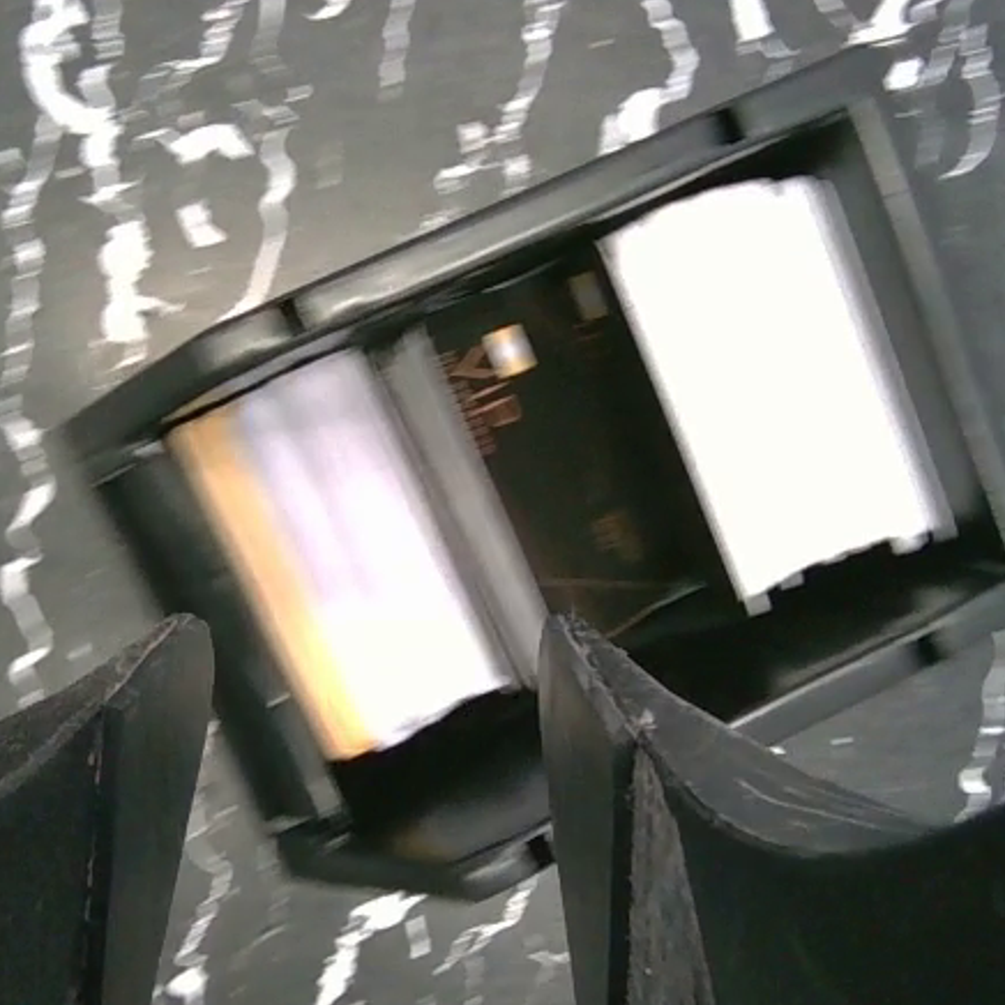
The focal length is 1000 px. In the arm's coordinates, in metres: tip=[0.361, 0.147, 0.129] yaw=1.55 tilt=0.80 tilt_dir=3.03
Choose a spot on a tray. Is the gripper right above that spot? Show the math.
Tray: pixel (549, 215)
Spot straight below the gripper: (349, 572)
Gap right in the image: about 0.036 m
Gap up in the image: about 0.070 m
Image right, in the arm's axes = (cos(yaw), sin(yaw)) = (cos(1.55), sin(1.55)) = (0.021, 1.000)
Image up, in the arm's axes = (-sin(yaw), cos(yaw)) = (-1.000, 0.021)
Move = gap right * image right + gap up * image up = 0.036 * (0.021, 1.000) + 0.070 * (-1.000, 0.021) = (-0.069, 0.037) m
Target = tip + move = (0.361, 0.147) + (-0.069, 0.037) = (0.292, 0.184) m
Length of the move = sqrt((-0.069)^2 + 0.037^2) = 0.078 m
Lined up (within 0.02 m)? 0.078 >= 0.02, so no
